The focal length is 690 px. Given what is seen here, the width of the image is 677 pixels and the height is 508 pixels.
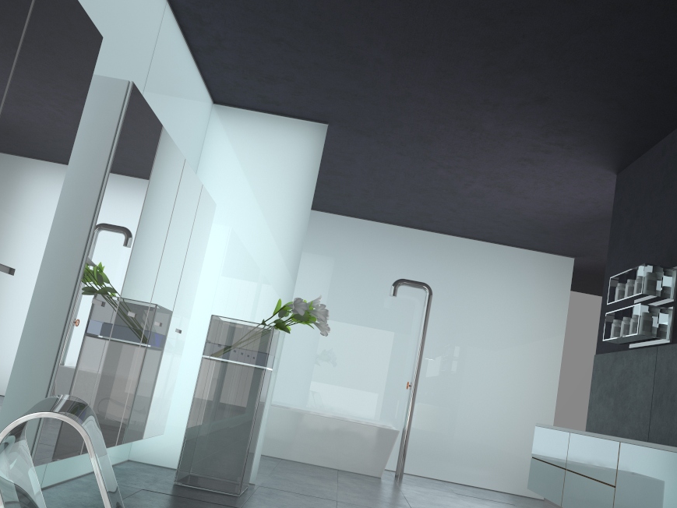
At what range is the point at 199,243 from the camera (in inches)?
250

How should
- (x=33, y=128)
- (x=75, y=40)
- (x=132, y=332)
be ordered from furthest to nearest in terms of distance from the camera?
(x=132, y=332), (x=75, y=40), (x=33, y=128)

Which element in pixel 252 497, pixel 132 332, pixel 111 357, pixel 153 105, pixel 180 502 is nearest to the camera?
pixel 111 357

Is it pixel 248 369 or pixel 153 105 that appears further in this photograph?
pixel 248 369

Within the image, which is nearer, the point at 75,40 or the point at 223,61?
the point at 75,40

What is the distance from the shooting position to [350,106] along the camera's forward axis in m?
6.87

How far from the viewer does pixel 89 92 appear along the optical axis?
4055mm

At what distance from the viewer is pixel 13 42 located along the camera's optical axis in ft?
9.05

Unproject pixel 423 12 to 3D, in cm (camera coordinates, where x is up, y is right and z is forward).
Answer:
(174, 61, 499)

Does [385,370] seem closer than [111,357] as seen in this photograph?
No

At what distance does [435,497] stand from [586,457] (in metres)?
4.06

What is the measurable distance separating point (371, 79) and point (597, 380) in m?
3.61

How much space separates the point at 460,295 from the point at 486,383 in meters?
1.42

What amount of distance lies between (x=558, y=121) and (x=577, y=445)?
296 cm

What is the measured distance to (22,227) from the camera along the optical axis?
3098mm

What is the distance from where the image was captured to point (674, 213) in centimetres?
571

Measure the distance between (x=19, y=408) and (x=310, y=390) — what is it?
282 inches

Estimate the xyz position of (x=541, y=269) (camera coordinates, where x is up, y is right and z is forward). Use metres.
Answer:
(-0.24, 3.24, 10.99)

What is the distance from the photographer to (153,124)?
454 centimetres

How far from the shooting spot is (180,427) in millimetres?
6818

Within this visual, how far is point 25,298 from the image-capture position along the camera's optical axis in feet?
10.6

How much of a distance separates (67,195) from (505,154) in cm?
480

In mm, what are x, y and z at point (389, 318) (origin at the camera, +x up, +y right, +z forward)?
(-1012, 810, 10853)
